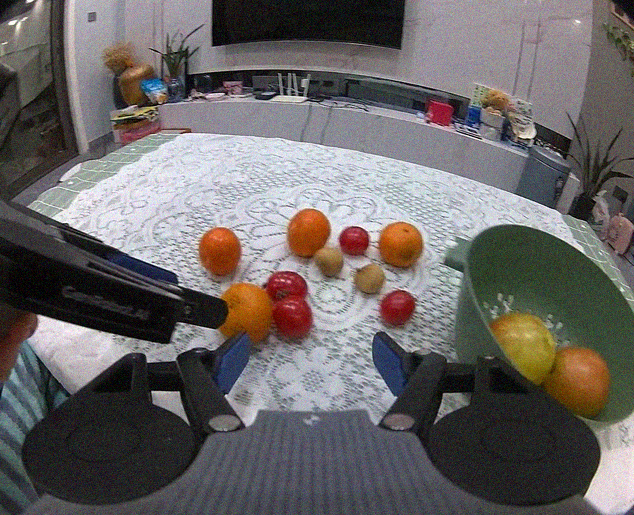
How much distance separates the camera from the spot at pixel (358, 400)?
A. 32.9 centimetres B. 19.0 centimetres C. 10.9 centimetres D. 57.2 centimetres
B
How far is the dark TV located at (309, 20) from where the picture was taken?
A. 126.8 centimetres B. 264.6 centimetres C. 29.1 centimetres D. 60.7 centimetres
A
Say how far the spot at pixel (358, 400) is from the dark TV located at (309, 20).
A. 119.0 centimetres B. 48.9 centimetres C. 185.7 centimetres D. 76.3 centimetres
C
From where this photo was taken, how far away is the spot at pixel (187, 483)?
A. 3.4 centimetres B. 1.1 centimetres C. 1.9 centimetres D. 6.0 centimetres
A
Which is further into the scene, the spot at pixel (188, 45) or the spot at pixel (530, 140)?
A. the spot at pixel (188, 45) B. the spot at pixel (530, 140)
A
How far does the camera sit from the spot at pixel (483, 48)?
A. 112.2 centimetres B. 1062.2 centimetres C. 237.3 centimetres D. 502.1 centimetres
A
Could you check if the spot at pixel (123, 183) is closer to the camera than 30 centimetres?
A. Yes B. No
B
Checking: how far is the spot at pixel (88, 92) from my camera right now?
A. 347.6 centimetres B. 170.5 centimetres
B
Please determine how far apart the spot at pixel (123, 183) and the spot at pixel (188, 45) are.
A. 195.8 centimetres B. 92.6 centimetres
A
